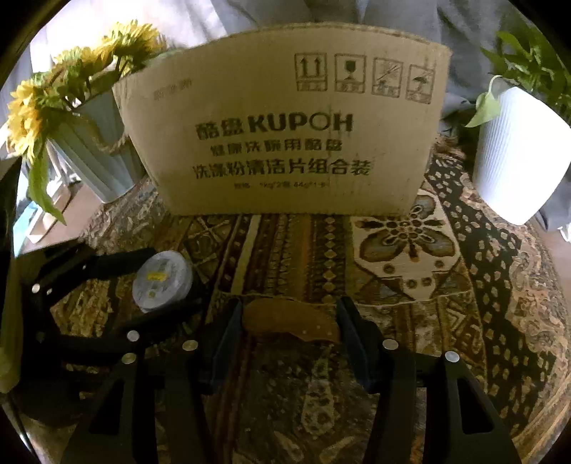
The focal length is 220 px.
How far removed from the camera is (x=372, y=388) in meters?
0.062

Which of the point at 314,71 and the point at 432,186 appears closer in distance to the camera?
the point at 314,71

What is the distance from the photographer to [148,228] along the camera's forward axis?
0.203 m

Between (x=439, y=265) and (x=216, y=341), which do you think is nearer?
(x=216, y=341)

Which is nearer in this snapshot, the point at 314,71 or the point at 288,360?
the point at 314,71

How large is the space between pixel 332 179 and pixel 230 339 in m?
0.124

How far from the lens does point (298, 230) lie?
0.589 feet

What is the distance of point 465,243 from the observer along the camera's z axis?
0.154m

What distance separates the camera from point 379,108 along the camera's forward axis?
103 mm

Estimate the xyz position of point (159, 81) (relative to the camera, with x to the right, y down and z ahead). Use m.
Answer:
(-0.083, -0.104, 0.092)

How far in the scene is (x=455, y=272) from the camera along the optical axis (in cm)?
13.9

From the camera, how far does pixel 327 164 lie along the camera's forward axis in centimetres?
14.2

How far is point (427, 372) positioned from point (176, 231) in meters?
0.219

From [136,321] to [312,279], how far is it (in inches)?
4.57

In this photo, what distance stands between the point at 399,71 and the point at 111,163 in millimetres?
335

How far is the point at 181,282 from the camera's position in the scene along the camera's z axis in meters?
0.127

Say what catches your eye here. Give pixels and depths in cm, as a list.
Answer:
- cardboard box [286, 136]: 12.7 cm

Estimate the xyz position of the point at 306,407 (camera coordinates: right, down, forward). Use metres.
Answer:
(0.009, 0.091, 0.099)
